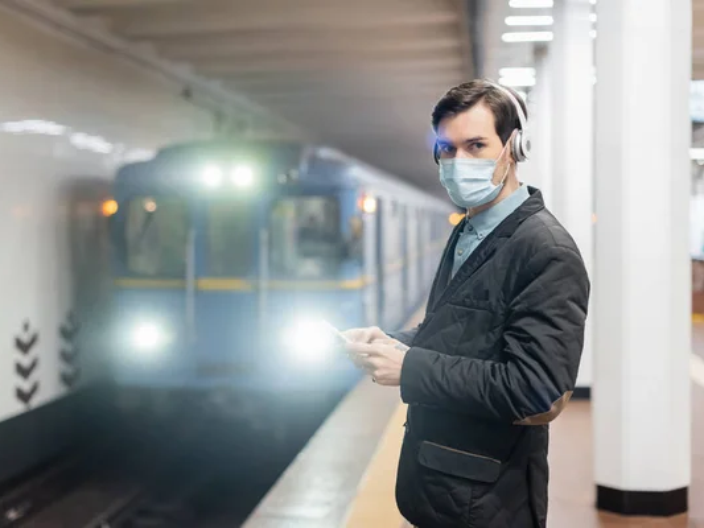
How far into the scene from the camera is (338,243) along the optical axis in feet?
25.0

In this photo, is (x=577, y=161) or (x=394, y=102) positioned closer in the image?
(x=577, y=161)

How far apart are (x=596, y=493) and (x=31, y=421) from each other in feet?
17.6

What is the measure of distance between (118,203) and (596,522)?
5411 millimetres

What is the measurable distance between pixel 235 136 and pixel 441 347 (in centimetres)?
1221

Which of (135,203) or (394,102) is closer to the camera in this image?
(135,203)

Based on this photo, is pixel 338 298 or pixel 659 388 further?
pixel 338 298

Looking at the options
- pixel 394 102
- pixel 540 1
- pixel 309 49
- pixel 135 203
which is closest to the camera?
pixel 540 1

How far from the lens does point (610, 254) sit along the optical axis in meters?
4.28

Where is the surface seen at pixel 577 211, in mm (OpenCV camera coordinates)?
(2066, -477, 7213)

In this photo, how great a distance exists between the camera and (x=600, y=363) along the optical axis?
437 cm

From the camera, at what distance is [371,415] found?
736 centimetres

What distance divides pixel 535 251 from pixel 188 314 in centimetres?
612

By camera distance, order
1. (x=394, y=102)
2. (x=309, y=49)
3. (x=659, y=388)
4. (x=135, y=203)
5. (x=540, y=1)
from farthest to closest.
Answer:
(x=394, y=102)
(x=309, y=49)
(x=135, y=203)
(x=540, y=1)
(x=659, y=388)

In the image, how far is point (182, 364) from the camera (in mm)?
7654

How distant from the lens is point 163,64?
10.4 metres

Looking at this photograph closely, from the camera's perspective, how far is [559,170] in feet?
24.0

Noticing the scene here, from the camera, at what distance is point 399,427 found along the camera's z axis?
263 inches

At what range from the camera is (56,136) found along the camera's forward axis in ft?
26.2

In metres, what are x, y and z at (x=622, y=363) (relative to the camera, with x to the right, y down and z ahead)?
(1.45, 0.54, 4.23)

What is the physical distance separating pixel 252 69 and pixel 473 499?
32.1 ft

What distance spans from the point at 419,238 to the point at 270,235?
795 centimetres

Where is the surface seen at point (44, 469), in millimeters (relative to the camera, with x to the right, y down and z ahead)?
(-2912, 1943, 7525)
